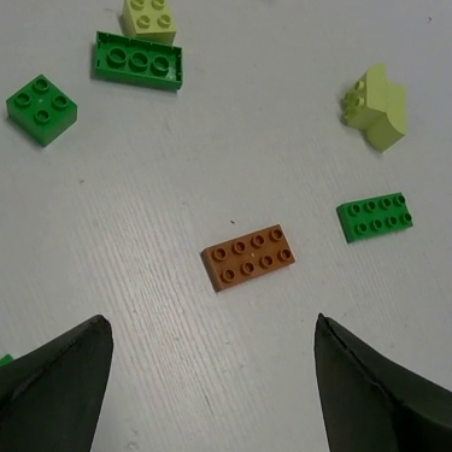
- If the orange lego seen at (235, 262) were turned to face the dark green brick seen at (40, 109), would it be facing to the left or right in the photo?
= left
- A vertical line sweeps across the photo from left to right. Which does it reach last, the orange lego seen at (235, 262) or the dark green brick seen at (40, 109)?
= the orange lego
